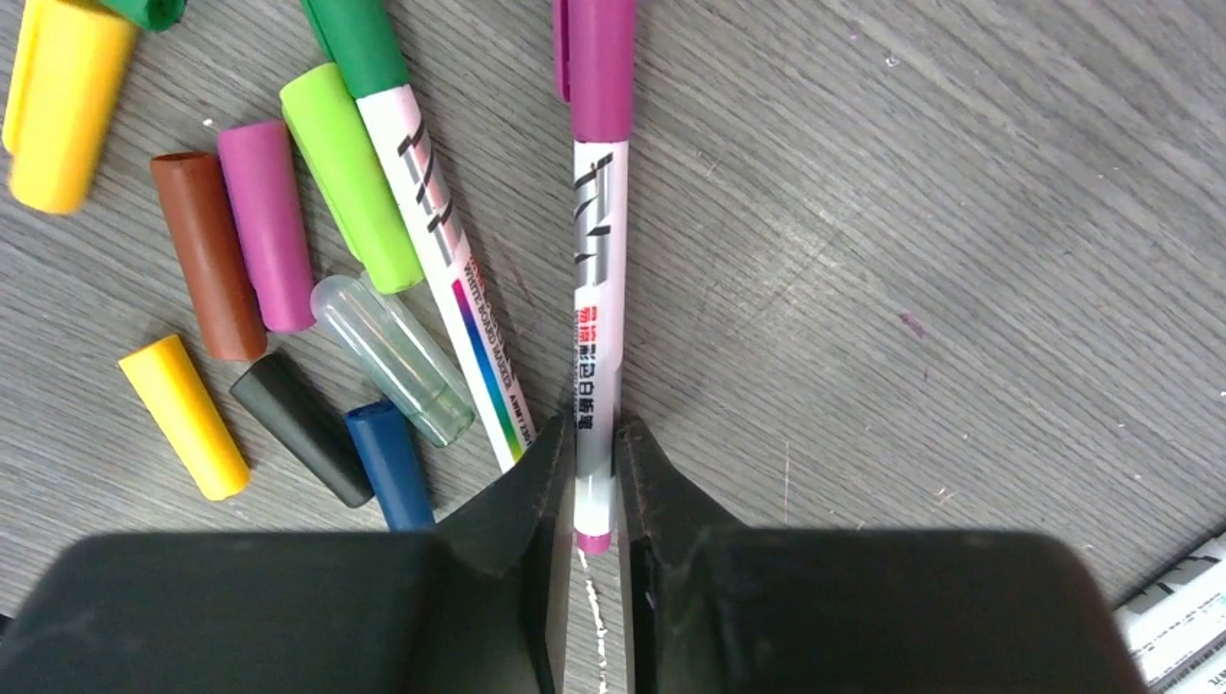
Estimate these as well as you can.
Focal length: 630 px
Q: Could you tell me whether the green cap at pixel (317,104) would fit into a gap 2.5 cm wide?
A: Yes
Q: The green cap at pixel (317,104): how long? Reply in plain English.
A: It comes to about 4.0 cm.
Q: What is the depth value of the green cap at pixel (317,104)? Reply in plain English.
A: Close to 10.7 cm.
